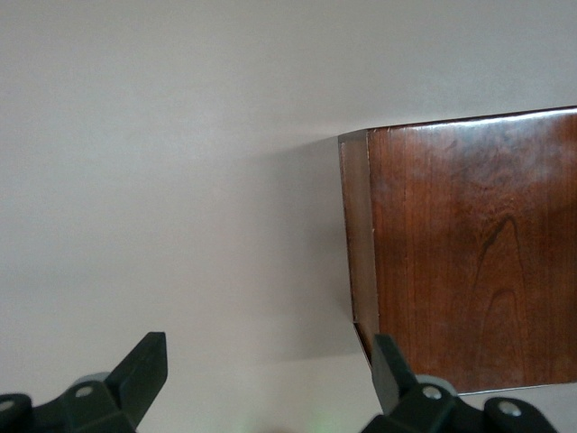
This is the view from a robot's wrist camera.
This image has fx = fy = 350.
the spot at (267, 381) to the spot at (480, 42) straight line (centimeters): 70.1
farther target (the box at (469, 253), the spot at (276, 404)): spot at (276, 404)
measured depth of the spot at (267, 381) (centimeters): 67.4
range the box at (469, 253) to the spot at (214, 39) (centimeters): 48.7
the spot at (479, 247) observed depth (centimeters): 40.5
